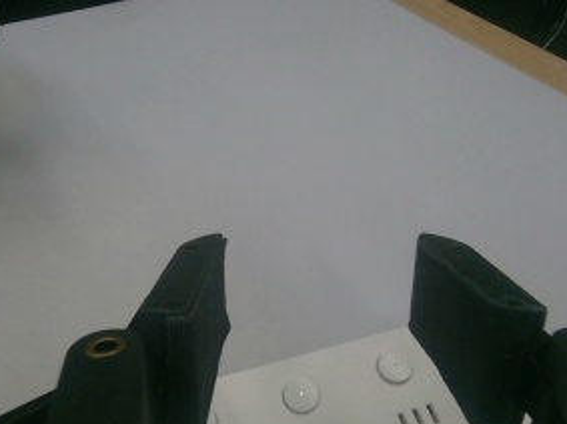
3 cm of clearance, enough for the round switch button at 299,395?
yep

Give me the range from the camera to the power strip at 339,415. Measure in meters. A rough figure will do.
0.17 m

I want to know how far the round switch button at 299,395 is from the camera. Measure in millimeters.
176 mm

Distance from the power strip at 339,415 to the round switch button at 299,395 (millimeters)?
17 mm

